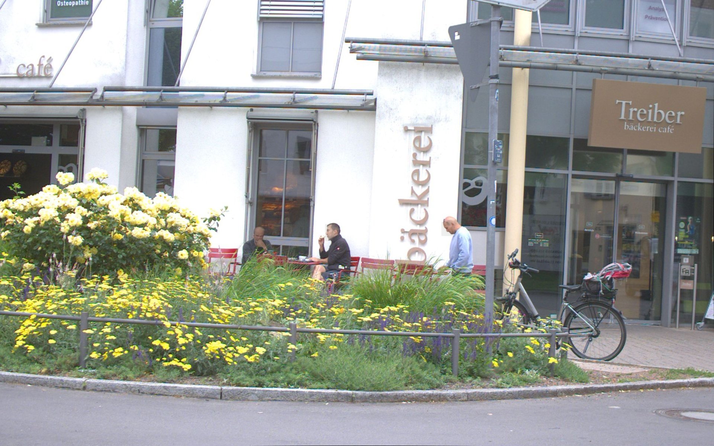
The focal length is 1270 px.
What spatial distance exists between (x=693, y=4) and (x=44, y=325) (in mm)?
13101

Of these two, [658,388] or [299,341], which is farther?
[658,388]

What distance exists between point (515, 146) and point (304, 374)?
10.3 meters

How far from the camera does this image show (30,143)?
21.8m

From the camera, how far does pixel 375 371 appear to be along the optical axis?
9885 mm

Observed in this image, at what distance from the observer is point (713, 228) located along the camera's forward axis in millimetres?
20419

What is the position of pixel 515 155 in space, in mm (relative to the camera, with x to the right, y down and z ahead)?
(2465, -960, 19523)

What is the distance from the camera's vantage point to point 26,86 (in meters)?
19.8

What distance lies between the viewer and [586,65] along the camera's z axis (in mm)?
18537

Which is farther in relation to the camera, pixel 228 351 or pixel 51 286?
pixel 51 286

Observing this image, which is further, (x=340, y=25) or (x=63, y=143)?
(x=63, y=143)

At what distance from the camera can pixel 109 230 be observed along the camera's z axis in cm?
1244

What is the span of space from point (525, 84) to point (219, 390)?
1094cm

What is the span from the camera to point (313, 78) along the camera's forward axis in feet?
64.2

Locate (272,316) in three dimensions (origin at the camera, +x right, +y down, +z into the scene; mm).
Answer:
(-670, 796, 10373)

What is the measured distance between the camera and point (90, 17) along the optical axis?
21.3 m

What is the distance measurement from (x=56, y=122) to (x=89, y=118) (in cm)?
98

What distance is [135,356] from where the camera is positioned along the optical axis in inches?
390

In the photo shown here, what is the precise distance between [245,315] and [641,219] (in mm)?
13020

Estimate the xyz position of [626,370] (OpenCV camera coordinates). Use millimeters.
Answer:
(2734, 1521, 12808)

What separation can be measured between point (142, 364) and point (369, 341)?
6.31ft

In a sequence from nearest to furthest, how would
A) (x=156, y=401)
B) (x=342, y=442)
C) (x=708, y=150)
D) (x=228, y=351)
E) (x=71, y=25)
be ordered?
(x=342, y=442), (x=156, y=401), (x=228, y=351), (x=708, y=150), (x=71, y=25)

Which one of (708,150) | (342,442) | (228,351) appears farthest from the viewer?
(708,150)
